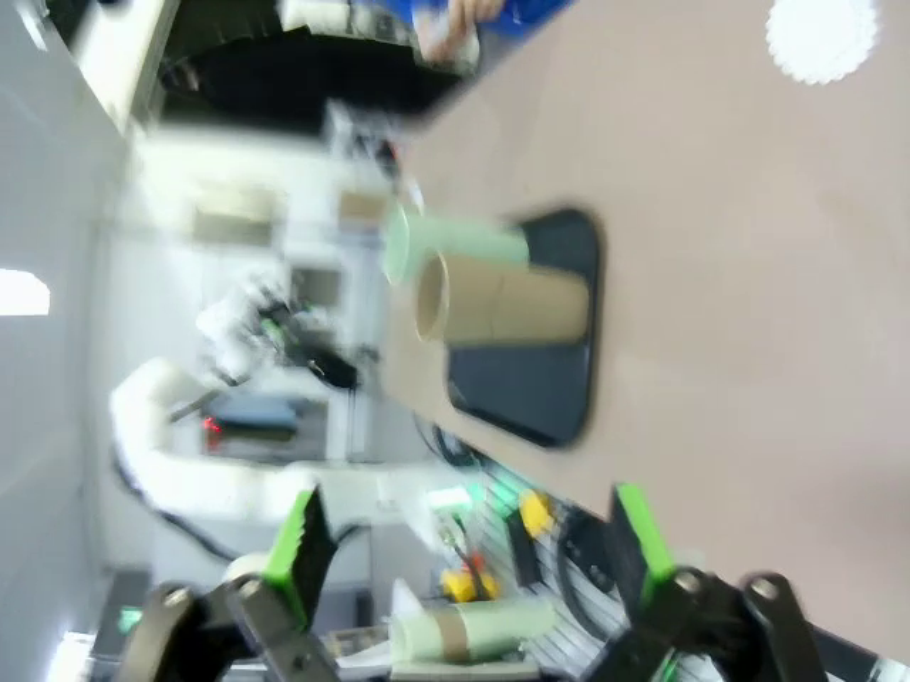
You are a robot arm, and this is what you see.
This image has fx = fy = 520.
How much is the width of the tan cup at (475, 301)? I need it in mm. 72
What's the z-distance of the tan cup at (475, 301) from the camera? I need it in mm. 429
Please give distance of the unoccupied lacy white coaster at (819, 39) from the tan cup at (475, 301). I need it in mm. 350
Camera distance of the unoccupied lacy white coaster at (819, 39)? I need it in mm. 246
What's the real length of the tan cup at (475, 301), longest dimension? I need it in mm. 165
